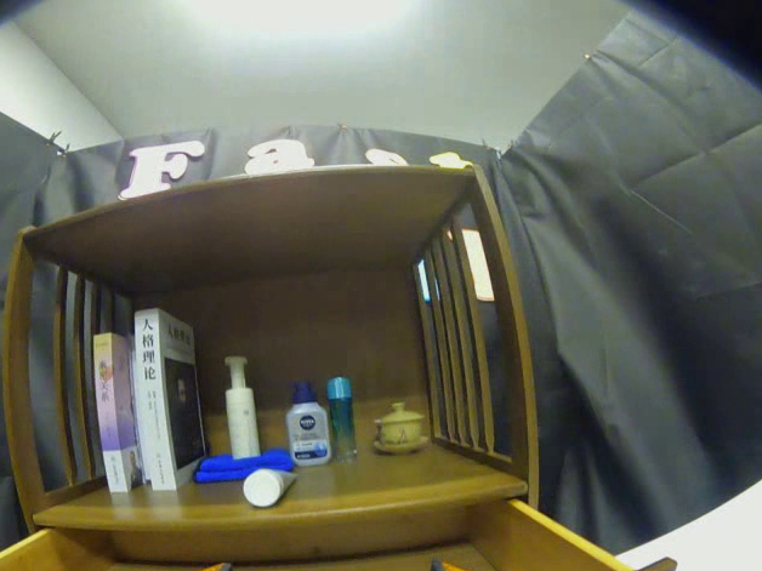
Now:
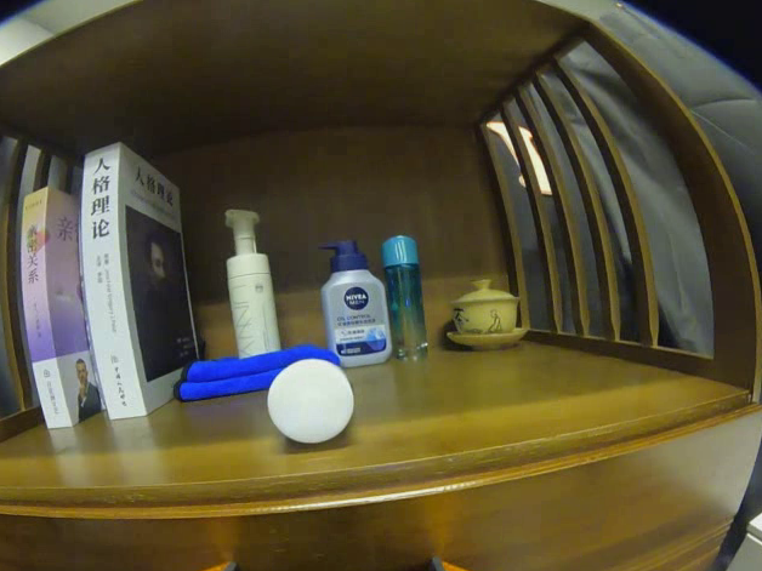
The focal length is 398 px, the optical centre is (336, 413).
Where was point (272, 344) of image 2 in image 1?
[254, 450]
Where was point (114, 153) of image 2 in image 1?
[154, 316]
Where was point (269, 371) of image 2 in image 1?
[249, 469]
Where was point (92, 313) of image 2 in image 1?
[141, 423]
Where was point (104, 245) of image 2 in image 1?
[152, 385]
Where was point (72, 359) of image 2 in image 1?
[127, 451]
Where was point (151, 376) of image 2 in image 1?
[178, 466]
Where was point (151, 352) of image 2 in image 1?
[178, 451]
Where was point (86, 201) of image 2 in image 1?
[138, 351]
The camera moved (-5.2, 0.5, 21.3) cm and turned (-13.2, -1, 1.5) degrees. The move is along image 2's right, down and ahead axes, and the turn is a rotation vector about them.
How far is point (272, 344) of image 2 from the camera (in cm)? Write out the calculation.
Match in image 1: (254, 450)
Lens distortion: too large to triangulate
Estimated depth: about 37.3 cm
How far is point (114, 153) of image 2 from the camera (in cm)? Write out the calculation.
Match in image 1: (154, 316)
Lens distortion: too large to triangulate
Estimated depth: about 21.2 cm
